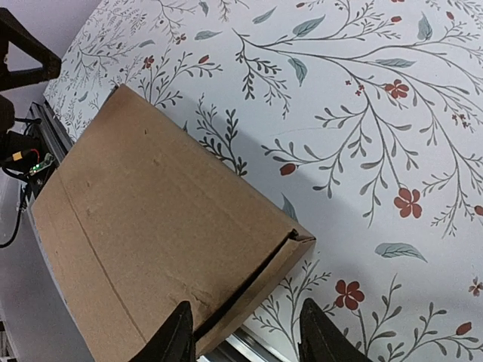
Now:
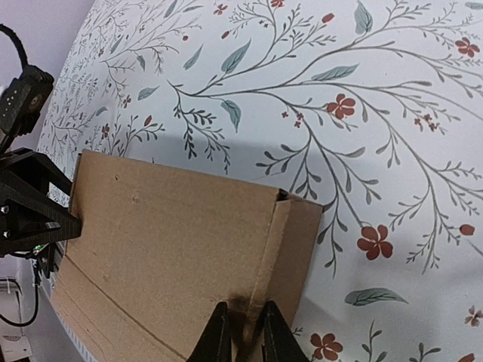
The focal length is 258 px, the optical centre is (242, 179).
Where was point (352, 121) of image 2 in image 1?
[404, 102]
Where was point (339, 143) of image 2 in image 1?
[391, 116]
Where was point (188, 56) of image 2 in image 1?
[258, 13]
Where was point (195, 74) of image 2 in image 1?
[264, 29]
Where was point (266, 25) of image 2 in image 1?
[340, 8]
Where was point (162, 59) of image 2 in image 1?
[229, 9]
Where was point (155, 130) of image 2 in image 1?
[210, 68]
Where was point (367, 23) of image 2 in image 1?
[427, 33]
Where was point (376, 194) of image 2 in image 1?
[415, 163]
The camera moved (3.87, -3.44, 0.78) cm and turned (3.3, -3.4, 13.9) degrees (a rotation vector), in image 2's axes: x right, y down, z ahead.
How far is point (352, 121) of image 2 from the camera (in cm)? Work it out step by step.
Same point in image 1: (404, 102)
Lens distortion: too large to triangulate
Depth ≈ 12.6 cm
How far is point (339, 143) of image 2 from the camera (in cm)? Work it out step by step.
Same point in image 1: (391, 116)
Lens distortion: too large to triangulate
Depth ≈ 12.8 cm
